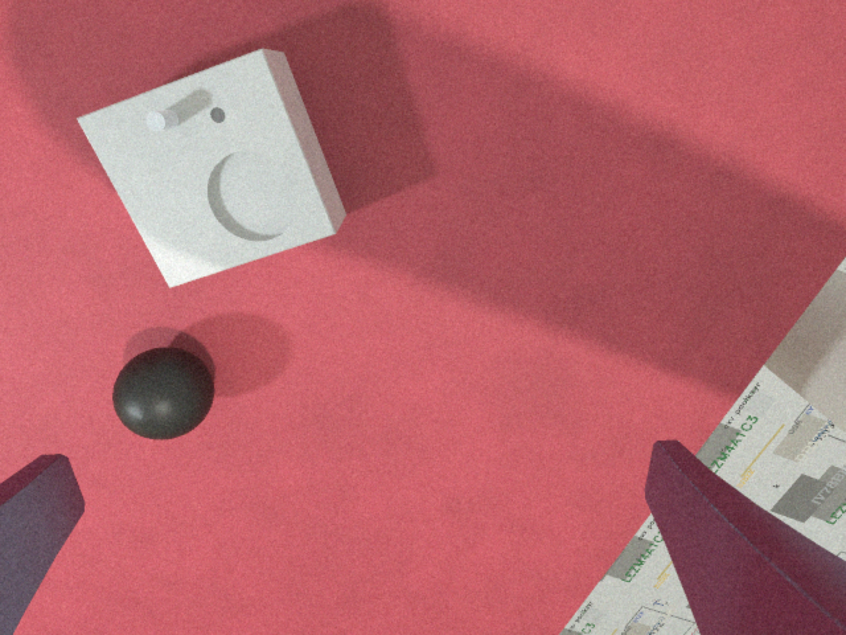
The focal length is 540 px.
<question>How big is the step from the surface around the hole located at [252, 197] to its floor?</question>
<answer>0.3 cm</answer>
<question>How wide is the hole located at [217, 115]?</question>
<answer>0.5 cm</answer>
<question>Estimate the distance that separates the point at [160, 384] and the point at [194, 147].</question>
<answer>9.9 cm</answer>
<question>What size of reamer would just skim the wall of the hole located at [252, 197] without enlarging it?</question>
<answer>3.3 cm</answer>
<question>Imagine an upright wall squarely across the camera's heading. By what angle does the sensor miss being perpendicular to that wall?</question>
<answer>24 degrees</answer>
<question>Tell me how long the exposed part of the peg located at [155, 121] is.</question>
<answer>1.1 cm</answer>
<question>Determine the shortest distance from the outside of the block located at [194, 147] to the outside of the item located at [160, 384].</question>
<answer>3.7 cm</answer>
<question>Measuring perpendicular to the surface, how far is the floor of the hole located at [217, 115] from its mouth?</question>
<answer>0.3 cm</answer>
